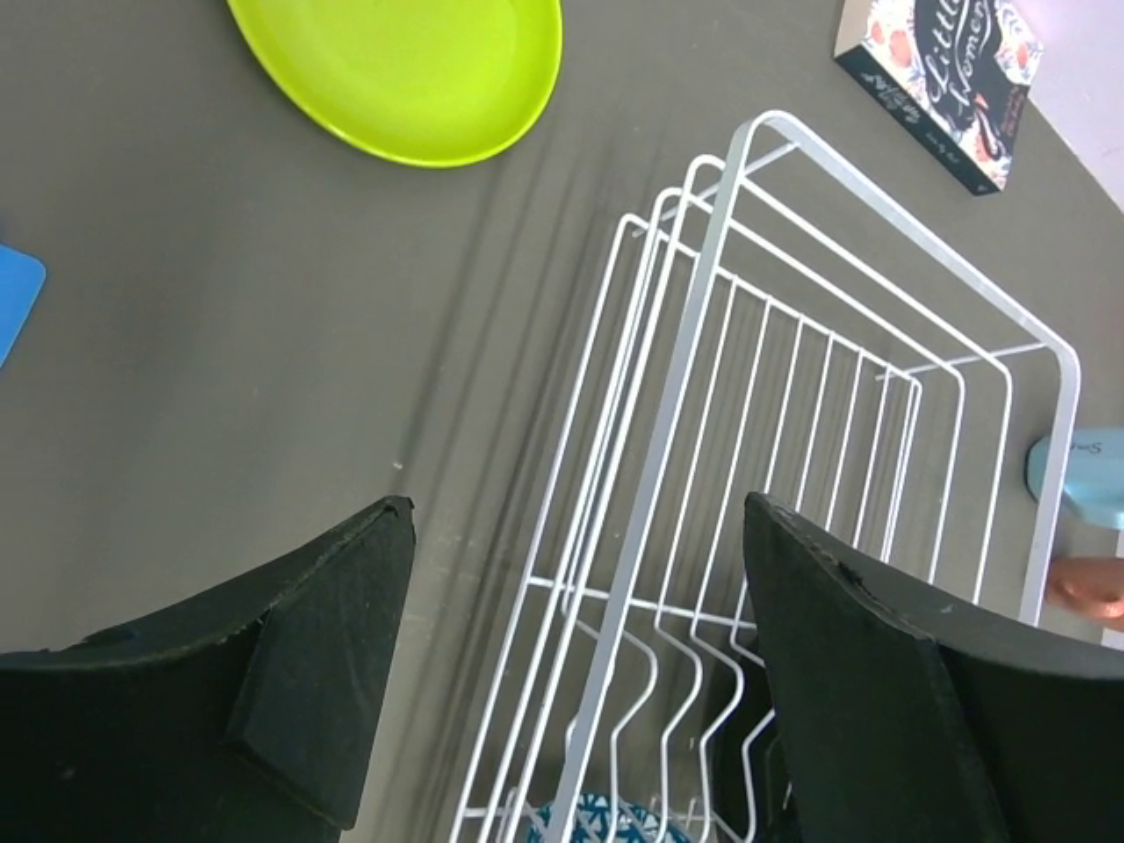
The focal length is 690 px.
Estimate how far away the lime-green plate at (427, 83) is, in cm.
31.5
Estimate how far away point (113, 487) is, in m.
0.254
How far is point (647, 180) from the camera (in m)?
0.382
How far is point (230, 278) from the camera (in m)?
0.273
